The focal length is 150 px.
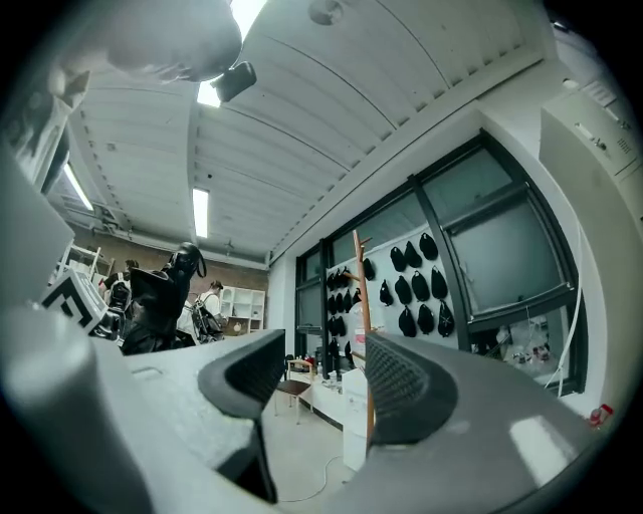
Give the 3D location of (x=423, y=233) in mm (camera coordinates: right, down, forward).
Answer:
(962, -219, 1267)

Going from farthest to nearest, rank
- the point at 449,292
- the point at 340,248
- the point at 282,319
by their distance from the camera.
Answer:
the point at 282,319 > the point at 340,248 > the point at 449,292

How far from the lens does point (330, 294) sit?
222.9 centimetres

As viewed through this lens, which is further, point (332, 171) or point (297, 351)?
point (297, 351)

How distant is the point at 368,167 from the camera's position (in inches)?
59.69

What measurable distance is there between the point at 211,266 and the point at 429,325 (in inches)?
163.28

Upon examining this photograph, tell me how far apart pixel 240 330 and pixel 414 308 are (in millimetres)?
3337

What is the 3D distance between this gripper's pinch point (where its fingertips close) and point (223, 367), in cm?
7.1

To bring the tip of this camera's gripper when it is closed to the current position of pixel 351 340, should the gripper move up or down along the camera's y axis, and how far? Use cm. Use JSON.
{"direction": "down", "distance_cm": 52.1}

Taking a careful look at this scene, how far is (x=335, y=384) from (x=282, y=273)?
2.28 meters

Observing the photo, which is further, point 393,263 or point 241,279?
point 241,279

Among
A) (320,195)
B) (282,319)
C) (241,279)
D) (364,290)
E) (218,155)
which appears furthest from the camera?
(241,279)

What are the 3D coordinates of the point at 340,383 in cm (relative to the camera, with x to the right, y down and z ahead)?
(21.9, 150.4, 147.2)

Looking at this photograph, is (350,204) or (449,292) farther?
(350,204)

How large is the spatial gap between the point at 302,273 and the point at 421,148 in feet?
9.40

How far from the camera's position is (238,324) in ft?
9.67

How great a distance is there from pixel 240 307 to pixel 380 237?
3.21 meters

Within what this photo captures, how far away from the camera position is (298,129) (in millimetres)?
1221

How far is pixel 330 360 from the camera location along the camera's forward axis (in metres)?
1.88

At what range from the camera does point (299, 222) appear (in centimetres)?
265.7

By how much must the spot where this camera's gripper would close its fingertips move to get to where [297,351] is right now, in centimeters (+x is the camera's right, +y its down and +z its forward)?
(-43.9, 175.3, 247.2)

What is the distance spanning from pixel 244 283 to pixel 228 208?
6.515ft

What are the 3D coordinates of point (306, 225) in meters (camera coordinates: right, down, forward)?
(-0.243, -0.522, 2.490)

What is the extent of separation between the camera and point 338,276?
215.3 centimetres

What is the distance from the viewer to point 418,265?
1.27 metres

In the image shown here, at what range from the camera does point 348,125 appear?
1202 mm

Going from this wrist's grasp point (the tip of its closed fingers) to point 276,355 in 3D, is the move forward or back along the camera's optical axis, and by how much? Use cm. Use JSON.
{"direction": "back", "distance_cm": 2.4}
